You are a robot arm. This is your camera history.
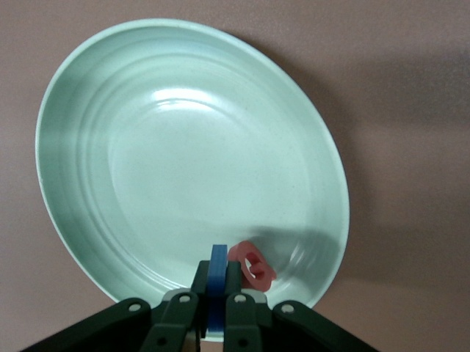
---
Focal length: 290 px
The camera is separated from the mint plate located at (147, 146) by 18.5 cm.
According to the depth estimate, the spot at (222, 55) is 14.1 cm from the camera.
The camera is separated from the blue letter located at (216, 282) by 13.4 cm.
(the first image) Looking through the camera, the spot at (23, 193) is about 24.6 cm away.
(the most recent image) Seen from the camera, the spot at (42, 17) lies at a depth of 18.3 cm.
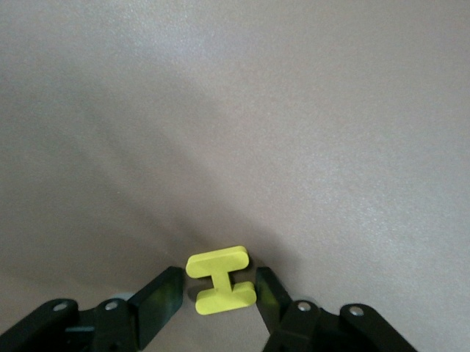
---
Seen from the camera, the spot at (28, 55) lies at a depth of 13.5 cm.
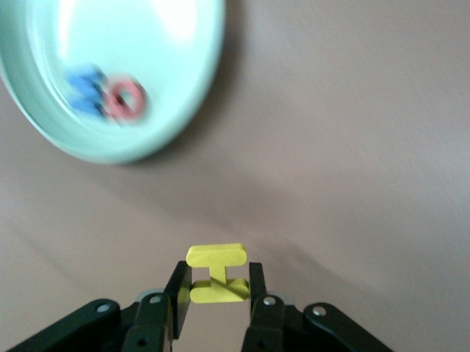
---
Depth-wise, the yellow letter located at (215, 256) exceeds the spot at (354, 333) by 4.4 cm.
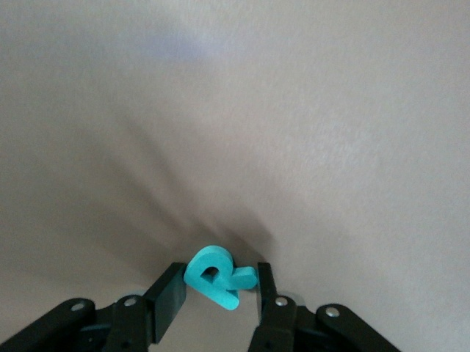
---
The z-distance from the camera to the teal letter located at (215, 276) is 14.9 cm.
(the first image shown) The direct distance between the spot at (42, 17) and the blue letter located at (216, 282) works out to 19.8 cm.
